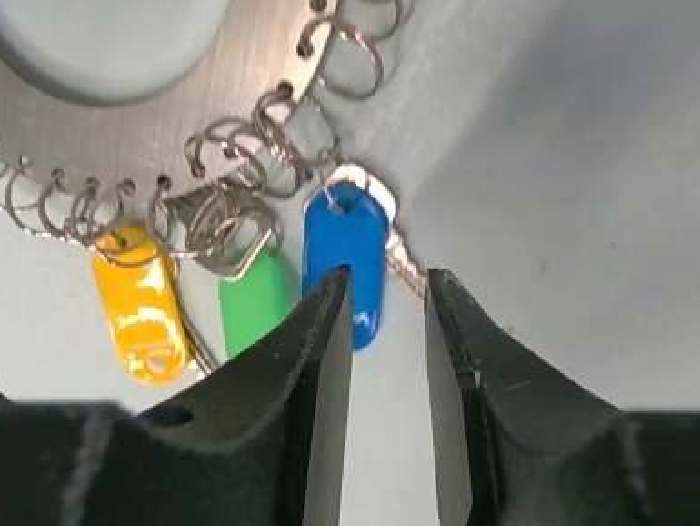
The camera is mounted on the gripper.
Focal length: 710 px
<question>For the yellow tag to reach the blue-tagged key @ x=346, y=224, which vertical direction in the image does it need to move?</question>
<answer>Up</answer>
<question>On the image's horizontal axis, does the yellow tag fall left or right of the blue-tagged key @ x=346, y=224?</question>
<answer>Left</answer>
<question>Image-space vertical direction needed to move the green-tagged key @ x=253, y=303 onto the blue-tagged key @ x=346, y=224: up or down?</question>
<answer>Up</answer>
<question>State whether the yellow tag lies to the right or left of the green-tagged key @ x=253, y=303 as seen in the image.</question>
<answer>Left</answer>
